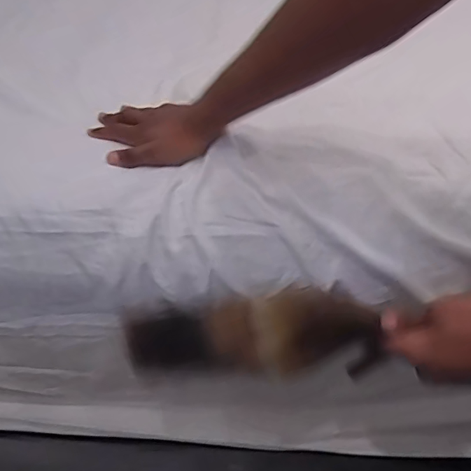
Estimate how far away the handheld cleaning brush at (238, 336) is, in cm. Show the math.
Edge pixels: (130, 359), (380, 314)
True span across the view ≈ 24.3 cm
Span in pixels = √((380 - 130)² + (359 - 314)²) = 254 px
Focal length ≈ 490 px
Distance from the camera = focal length × true span / span in pixels = 490 × 24.3 / 254 = 46.9 cm
